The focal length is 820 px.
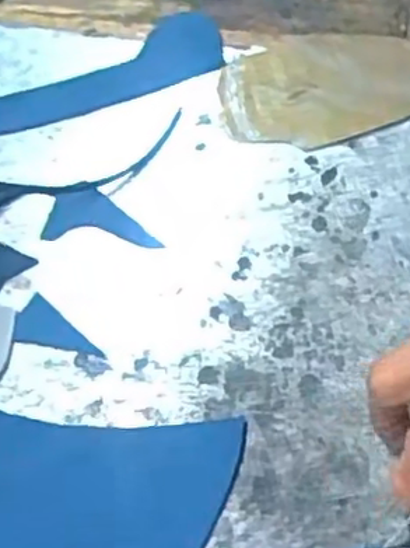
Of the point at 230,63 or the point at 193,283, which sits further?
the point at 230,63

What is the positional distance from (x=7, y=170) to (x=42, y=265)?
0.079 meters

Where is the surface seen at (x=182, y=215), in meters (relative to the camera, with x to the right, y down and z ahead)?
(-0.013, -0.034, 0.480)

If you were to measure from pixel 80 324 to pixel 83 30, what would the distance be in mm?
234

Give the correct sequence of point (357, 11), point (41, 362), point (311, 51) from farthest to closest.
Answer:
point (357, 11) > point (311, 51) > point (41, 362)

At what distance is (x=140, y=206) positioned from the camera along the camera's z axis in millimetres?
485

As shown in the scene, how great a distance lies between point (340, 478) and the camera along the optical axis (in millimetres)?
388

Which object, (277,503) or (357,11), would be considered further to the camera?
(357,11)

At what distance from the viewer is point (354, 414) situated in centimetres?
40.1

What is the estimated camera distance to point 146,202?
48.6 cm

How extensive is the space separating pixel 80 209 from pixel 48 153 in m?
0.056

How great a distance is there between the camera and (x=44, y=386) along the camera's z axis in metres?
0.433

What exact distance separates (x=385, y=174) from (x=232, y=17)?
0.653 ft

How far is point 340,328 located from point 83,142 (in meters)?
0.208

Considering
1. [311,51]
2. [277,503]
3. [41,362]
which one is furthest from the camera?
[311,51]

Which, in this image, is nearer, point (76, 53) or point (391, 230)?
point (391, 230)

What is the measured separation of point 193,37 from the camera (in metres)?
0.543

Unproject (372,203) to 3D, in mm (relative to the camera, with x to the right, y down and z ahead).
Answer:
(96, -40, 461)

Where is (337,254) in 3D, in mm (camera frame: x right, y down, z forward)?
(73, -11, 450)

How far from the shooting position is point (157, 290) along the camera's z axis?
457 millimetres

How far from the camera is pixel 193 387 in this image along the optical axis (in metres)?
0.423

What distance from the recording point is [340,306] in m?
0.433

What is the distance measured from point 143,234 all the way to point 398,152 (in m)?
0.157
